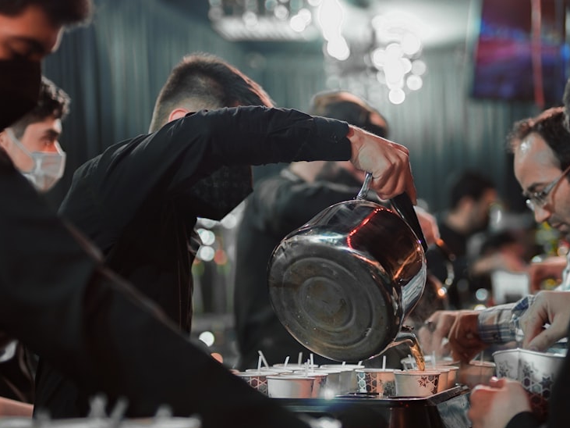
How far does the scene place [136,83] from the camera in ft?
29.7

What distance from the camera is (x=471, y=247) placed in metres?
6.91

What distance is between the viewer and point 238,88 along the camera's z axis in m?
2.16

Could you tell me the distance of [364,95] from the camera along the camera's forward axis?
9977 mm

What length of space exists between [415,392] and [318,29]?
7288 millimetres

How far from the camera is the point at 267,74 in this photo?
13019mm

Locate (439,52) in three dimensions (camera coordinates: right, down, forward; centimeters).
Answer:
(234, -244, 1286)

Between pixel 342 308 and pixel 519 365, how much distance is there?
38cm

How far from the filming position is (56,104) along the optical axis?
10.9 feet

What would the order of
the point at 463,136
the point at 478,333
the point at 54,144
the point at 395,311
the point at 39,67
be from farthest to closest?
the point at 463,136, the point at 54,144, the point at 478,333, the point at 395,311, the point at 39,67

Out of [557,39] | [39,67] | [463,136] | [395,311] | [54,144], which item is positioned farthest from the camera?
[463,136]

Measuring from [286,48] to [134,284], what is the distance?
11042 millimetres

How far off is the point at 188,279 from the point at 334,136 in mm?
511

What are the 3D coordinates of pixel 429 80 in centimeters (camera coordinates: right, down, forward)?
(221, -204, 1300)

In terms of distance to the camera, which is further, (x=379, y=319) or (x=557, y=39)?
(x=557, y=39)

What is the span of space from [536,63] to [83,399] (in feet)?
16.7

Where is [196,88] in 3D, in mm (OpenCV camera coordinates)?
(-224, -316, 2172)

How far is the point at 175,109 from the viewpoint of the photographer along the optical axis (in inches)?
86.0

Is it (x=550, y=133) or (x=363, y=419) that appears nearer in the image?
(x=363, y=419)

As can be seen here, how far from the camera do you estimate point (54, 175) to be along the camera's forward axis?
130 inches

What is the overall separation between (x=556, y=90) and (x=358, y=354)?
5.74 meters

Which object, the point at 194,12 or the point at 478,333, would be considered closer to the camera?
the point at 478,333

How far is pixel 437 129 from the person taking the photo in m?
13.0
